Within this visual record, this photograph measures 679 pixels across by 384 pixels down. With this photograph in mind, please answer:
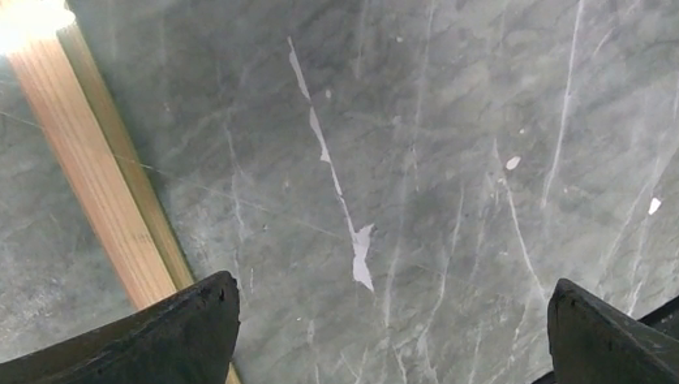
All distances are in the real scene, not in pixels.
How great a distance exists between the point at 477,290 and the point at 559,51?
12.2 cm

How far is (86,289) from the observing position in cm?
21.8

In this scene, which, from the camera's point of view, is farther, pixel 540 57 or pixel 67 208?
pixel 540 57

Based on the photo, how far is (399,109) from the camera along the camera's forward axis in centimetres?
23.7

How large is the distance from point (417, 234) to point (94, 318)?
5.30 inches

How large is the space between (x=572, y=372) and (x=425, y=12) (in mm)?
160

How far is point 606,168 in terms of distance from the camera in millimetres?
281

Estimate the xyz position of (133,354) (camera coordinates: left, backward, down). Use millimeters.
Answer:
(34, -98, 27)

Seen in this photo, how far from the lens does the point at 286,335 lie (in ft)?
0.82

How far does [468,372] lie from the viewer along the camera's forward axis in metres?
0.29

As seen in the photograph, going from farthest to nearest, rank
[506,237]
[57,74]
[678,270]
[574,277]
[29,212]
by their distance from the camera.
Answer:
[678,270] > [574,277] > [506,237] > [29,212] > [57,74]

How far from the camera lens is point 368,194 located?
24.3 centimetres

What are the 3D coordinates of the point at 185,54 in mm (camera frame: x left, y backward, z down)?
(52, -206, -48)

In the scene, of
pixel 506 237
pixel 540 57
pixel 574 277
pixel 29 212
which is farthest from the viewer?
pixel 574 277

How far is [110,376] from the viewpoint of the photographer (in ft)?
0.30

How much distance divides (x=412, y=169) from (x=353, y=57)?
0.06 metres

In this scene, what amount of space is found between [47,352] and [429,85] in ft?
0.59

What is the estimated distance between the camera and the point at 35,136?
0.20 m

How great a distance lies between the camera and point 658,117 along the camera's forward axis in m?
0.28

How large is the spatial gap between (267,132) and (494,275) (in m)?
0.14

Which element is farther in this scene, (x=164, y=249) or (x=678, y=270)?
(x=678, y=270)

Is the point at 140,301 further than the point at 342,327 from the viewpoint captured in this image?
No

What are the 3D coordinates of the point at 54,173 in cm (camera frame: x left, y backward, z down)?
(9.5, -20.4, -0.6)
